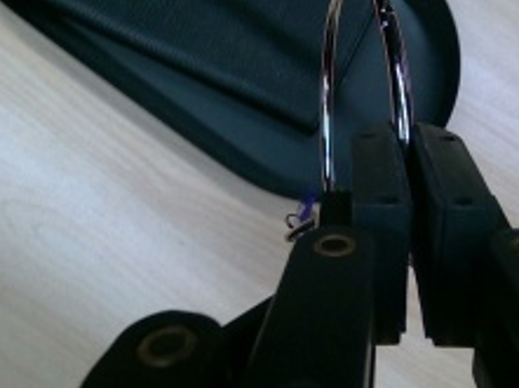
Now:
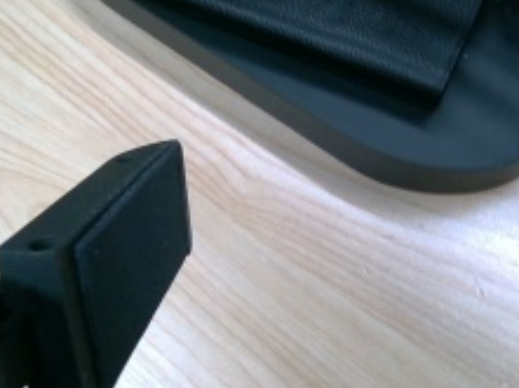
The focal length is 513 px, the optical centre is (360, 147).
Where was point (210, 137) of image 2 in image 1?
[136, 147]
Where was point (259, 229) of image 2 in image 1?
[178, 221]
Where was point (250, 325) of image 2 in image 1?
[174, 288]
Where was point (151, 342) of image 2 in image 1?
[107, 298]
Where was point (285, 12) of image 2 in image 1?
[190, 48]
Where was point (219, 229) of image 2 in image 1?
[148, 221]
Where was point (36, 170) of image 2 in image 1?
out of view
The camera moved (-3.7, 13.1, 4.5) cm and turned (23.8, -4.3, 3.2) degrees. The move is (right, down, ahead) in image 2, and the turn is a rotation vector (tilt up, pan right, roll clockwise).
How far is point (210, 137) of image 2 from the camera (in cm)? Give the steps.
Same point in image 1: (136, 147)
Lens distortion: small
Without the rotation = (136, 147) rotated by (-23.8, 4.3, -3.2) degrees = (169, 383)
Shift in y = 383 - 137 = 246 px
Pixels from centre = 383 - 147 = 236 px
Depth = (focal length · move down - pixels from centre · move ahead) / shift = (513 · 13.1 - 236 · 4.5) / 246 = (6720.3 - 1062) / 246 = 5658.3 / 246 = 23.0 cm
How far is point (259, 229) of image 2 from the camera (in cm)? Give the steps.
Same point in image 1: (178, 221)
Lens distortion: small
Without the rotation = (178, 221) rotated by (-23.8, 4.3, -3.2) degrees = (206, 474)
Shift in y = 474 - 229 = 245 px
Pixels from centre = 474 - 147 = 327 px
Depth = (focal length · move down - pixels from centre · move ahead) / shift = (513 · 13.1 - 327 · 4.5) / 245 = (6720.3 - 1471.5) / 245 = 5248.8 / 245 = 21.4 cm
